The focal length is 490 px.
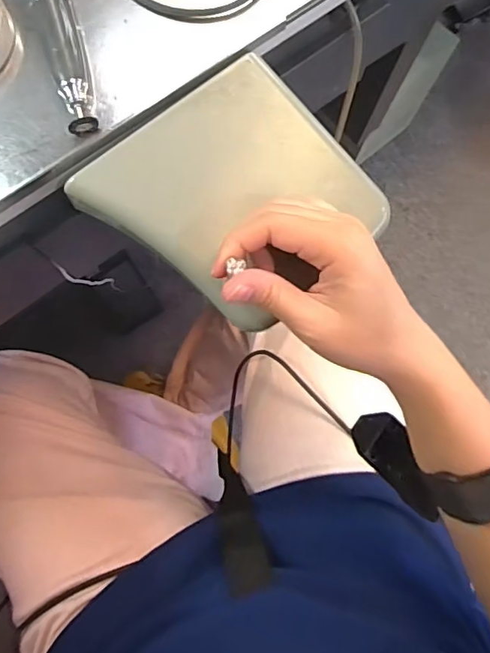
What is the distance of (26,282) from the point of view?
1.550ft

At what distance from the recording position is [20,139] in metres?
0.28

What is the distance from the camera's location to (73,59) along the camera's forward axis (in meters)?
0.27

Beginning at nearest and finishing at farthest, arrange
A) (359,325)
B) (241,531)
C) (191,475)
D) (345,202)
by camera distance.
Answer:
(359,325) < (345,202) < (241,531) < (191,475)

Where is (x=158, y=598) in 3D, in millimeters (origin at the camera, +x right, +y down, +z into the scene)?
(-68, 193, 429)

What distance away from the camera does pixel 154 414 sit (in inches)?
31.78

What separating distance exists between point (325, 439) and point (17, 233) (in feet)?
1.10

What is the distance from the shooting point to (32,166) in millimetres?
282

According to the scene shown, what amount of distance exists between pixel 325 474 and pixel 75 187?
1.133 feet

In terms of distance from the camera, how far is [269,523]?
0.46m

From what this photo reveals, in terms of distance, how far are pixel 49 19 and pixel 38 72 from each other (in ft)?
0.11

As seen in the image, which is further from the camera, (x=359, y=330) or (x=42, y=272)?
(x=42, y=272)

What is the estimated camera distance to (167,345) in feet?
3.66

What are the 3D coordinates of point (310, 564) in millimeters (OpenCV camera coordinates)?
(44, 161, 415)

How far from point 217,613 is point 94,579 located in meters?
0.15

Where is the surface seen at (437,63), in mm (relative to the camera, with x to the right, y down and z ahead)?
(388, -534, 921)

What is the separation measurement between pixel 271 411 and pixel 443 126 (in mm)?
971

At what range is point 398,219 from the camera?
1.22 metres

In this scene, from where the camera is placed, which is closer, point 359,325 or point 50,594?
point 359,325

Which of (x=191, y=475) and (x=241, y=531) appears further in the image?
(x=191, y=475)

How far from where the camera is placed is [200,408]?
0.86 metres

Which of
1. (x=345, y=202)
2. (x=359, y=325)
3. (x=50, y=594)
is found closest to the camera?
(x=359, y=325)

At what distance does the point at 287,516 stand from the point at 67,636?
0.21 meters
